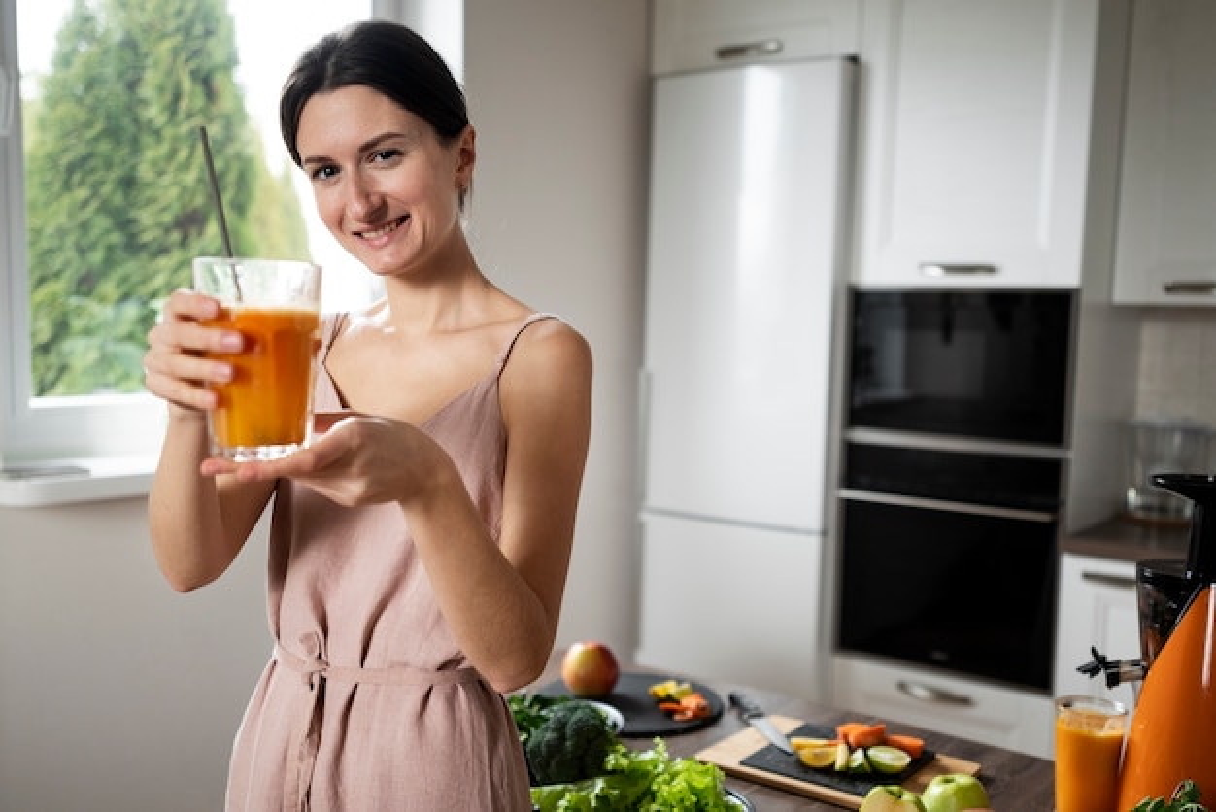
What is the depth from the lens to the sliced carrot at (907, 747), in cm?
157.6
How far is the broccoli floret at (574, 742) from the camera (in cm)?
143.6
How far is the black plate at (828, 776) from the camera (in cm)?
149.9
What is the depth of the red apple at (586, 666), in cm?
178.7
